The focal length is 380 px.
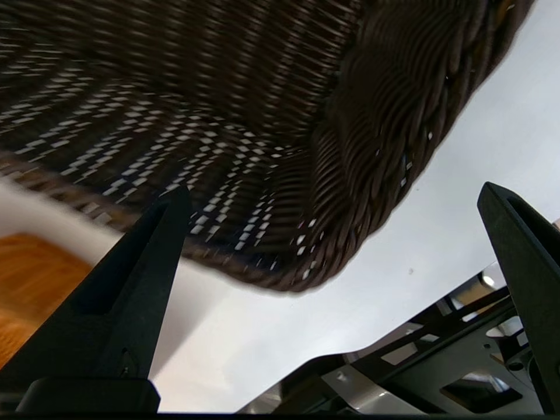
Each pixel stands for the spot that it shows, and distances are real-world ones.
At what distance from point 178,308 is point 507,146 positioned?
32.2 cm

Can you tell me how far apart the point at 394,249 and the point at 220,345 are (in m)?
0.213

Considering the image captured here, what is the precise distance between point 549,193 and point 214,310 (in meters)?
0.304

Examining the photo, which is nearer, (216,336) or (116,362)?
(116,362)

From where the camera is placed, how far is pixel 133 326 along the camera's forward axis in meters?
0.084

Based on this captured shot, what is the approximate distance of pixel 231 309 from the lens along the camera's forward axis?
0.370 m

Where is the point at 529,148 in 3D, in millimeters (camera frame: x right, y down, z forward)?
(172, -42, 248)

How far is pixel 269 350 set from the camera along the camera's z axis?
391 millimetres

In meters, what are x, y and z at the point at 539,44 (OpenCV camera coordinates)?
(0.158, -0.101, 0.219)

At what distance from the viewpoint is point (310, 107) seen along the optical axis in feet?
0.808

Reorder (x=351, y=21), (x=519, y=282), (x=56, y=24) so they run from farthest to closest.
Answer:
(x=56, y=24) → (x=351, y=21) → (x=519, y=282)

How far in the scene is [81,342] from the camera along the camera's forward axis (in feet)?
0.235

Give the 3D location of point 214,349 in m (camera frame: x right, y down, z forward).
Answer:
(-0.069, 0.148, 0.404)

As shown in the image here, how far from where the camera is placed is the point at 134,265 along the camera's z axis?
0.096m

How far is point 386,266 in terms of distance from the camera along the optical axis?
1.037 ft

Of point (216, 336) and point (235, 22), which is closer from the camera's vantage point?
point (235, 22)

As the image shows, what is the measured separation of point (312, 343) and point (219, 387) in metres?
0.139

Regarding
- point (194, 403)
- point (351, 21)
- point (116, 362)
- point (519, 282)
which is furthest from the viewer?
point (194, 403)

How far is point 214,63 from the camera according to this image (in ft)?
0.805

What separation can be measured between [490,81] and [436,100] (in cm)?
11.6

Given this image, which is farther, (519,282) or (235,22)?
(235,22)

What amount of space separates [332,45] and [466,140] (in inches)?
4.46

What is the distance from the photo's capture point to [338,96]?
231mm
